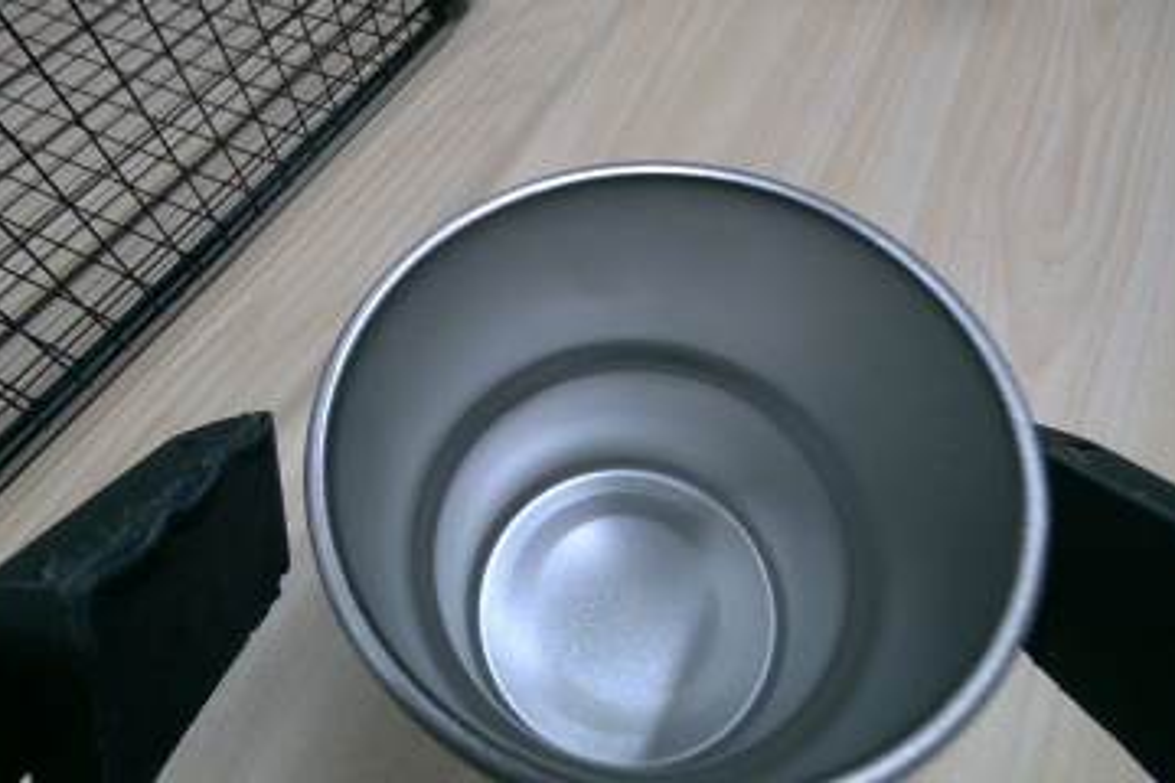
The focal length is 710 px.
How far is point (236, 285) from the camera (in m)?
0.196
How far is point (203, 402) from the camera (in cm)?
17.6
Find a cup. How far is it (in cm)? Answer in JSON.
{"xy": [631, 491], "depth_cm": 13.0}
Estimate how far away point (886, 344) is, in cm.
9.3
